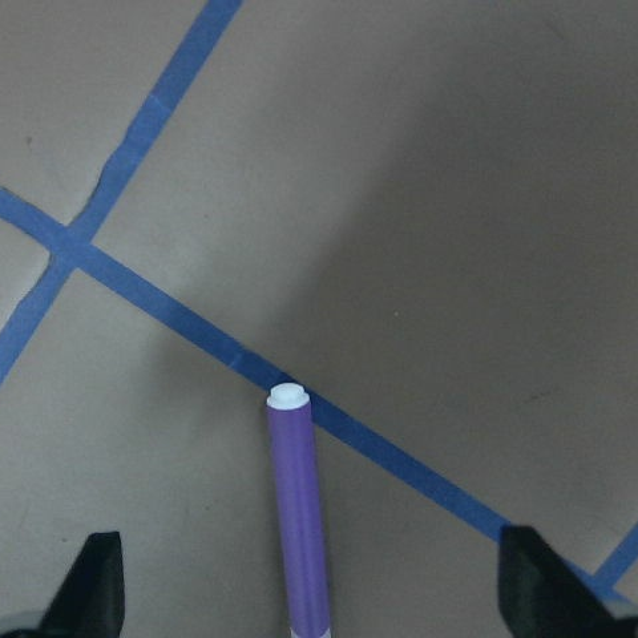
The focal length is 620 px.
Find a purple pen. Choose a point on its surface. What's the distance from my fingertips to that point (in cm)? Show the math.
Where the fingertips would meet: at (306, 542), depth: about 16.0 cm
Purple pen: at (289, 406), depth: about 21.5 cm
Ahead = object depth - fingertip depth = 21.5 - 16.0 = 5.5 cm
Right of the fingertips: about -0.2 cm
Down from the fingertips: about -2.8 cm
Distance = sqrt(ahead^2 + right^2 + down^2) = sqrt(5.5^2 + (-0.2)^2 + (-2.8)^2) = 6.2 cm
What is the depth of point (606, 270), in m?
0.219
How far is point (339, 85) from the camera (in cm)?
20.7
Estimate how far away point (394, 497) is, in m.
0.235
